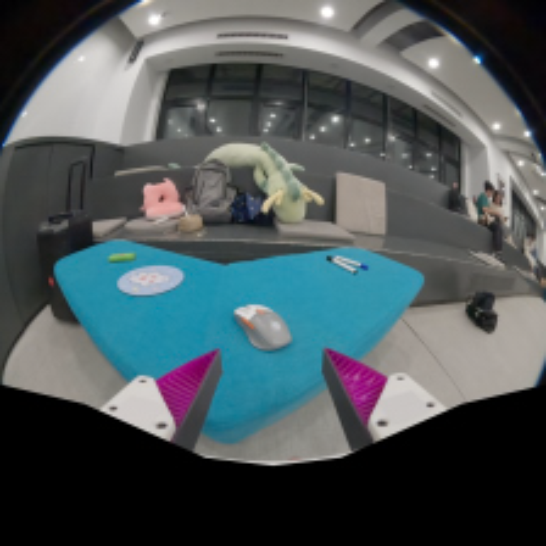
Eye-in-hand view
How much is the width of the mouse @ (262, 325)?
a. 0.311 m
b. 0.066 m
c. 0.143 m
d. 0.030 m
b
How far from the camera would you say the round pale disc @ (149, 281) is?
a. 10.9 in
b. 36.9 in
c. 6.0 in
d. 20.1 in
d
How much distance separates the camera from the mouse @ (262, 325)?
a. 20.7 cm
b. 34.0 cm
b
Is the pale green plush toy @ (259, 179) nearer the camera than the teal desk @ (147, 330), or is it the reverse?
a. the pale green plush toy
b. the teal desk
b
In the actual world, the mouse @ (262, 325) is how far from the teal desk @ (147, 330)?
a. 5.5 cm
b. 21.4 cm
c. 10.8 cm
b
